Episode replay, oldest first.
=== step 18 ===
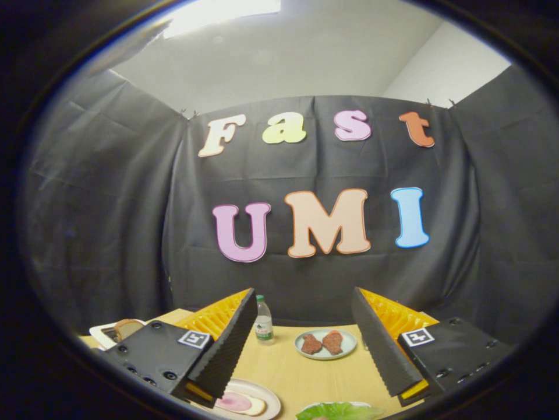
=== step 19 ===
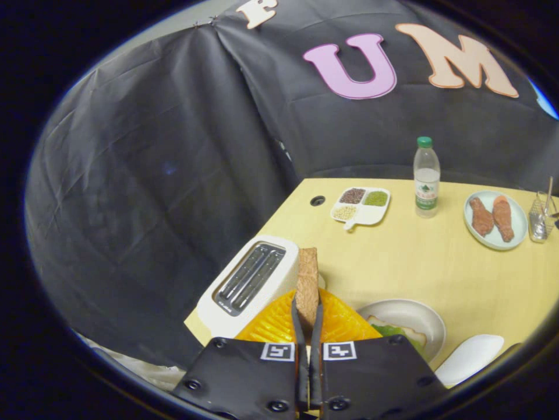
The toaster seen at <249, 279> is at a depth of 29.1 centimeters.
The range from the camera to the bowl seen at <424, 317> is 20.4 centimeters.
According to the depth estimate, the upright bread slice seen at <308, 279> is 12.1 centimeters from the camera.
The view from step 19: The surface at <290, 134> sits 76.8 centimeters from the camera.
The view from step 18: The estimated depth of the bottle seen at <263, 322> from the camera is 51.9 centimeters.
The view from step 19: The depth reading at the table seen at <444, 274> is 25.6 centimeters.
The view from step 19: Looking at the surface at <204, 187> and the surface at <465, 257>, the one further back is the surface at <204, 187>.
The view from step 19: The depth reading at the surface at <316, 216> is 59.1 centimeters.
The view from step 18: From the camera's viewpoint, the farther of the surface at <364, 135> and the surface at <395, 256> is the surface at <364, 135>.
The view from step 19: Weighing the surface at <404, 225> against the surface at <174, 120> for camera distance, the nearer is the surface at <404, 225>.
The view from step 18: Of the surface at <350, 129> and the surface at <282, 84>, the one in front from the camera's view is the surface at <350, 129>.
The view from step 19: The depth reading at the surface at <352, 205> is 53.1 centimeters.
